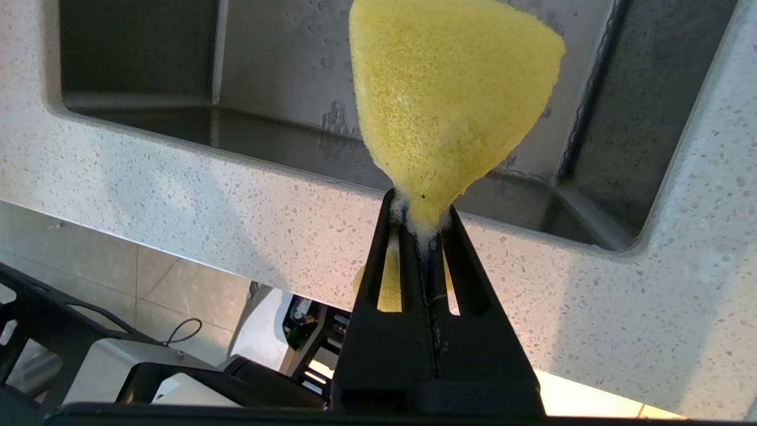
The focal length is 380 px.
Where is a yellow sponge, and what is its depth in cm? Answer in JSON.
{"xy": [456, 58], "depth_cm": 9.4}
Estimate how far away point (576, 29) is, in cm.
41.2
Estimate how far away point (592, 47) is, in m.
0.410
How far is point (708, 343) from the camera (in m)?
0.261
